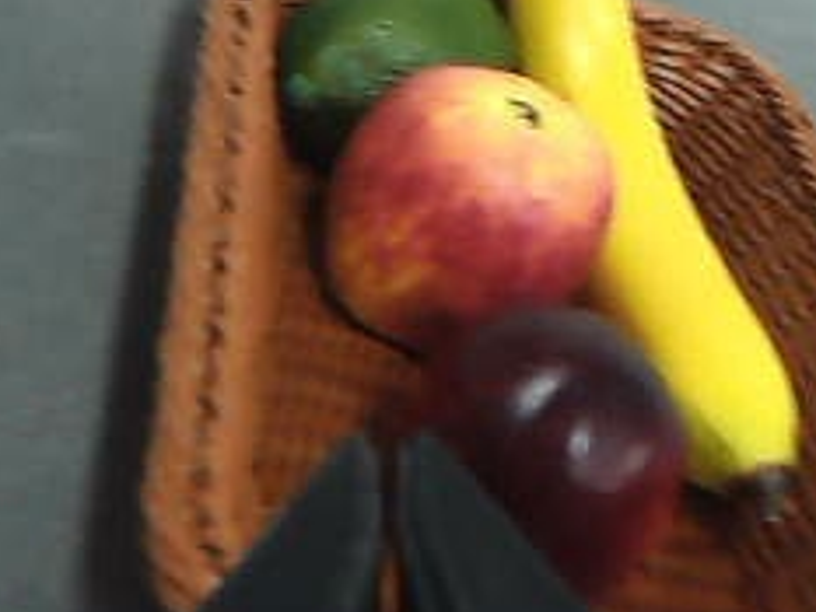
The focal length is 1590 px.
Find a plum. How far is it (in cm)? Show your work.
Position in the image: (576, 442)
Edge pixels: (473, 326), (661, 529)
Size in pixels = √((661 − 473)² + (529 − 326)²) = 277 px
True size ≈ 5.6 cm
Distance from the camera = focal length × true size / size in pixels = 1590 × 5.6 / 277 = 32.1 cm
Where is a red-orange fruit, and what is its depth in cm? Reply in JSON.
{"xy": [467, 201], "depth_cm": 37.0}
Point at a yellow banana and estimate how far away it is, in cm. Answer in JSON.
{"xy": [646, 187], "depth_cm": 43.2}
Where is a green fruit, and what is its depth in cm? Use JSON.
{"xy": [390, 43], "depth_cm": 42.6}
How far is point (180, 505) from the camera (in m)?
0.267
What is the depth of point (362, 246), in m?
0.386
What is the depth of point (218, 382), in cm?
29.3
